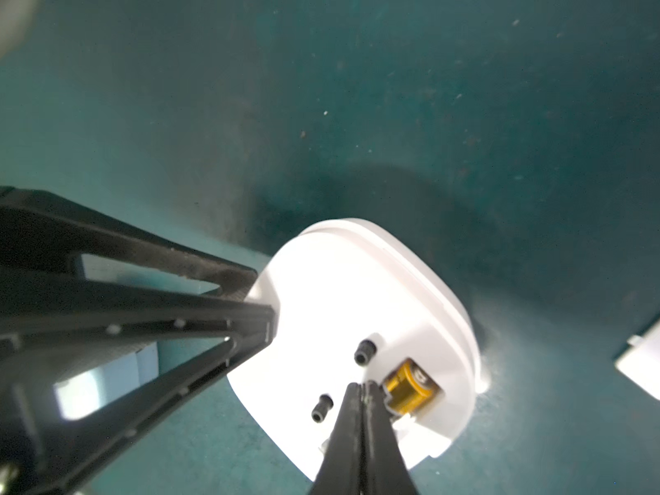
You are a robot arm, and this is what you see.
Report the depth value at the surface at (298, 75). Round it. 13 centimeters
From where this photo was taken, how far away is the surface at (288, 156)? Round it. 14 centimeters
Along the viewing direction, how far away is the surface at (42, 381)? Round it. 7 centimeters
How far do you reckon the surface at (298, 75) is from the surface at (300, 97)? Round it. 1 centimeter
I want to know how far the surface at (441, 222) is from the camera. Round it. 12 centimeters
When you look at this picture and think about how far things are from the camera, which would you say is nearer, the surface at (509, 88) or the surface at (300, 97)? the surface at (509, 88)
The surface at (354, 410) closer than 5 centimeters to the lens? Reply YES or NO. NO
